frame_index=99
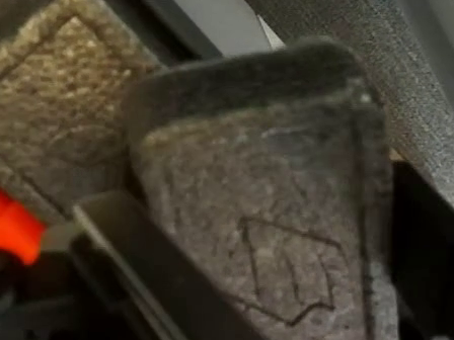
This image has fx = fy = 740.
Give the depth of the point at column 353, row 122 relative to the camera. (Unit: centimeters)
~13.8 centimeters
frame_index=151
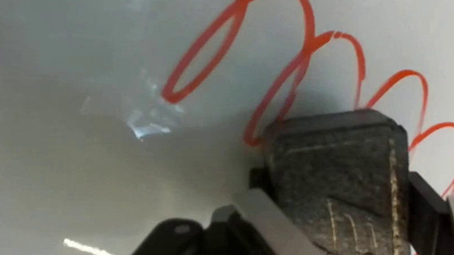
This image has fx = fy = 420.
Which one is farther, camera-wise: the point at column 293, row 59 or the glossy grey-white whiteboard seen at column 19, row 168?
the point at column 293, row 59
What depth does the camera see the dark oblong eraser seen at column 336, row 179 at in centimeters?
~13.6 centimeters
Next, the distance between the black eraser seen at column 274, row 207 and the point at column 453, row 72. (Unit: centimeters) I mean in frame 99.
~16.5 centimeters
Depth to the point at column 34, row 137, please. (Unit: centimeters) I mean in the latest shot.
~14.1 centimeters
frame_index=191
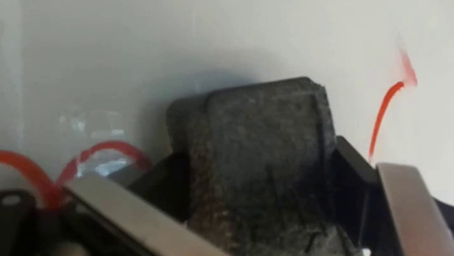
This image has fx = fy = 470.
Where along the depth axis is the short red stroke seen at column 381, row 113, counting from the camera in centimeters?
~20.8 centimeters
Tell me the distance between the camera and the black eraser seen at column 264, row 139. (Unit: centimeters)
~14.2 centimeters
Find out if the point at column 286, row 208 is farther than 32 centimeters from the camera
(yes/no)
no
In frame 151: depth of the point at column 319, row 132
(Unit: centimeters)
~13.9 centimeters
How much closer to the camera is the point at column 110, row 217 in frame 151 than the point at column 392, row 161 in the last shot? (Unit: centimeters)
5.4 centimeters
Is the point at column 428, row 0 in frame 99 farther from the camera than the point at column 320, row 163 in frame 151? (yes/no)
yes
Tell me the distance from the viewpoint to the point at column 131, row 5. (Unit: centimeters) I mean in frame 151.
~14.4 centimeters
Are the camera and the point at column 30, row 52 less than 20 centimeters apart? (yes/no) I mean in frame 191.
yes
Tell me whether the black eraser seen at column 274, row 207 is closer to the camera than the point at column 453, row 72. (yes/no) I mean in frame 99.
yes
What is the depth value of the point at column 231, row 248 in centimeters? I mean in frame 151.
~11.6 centimeters
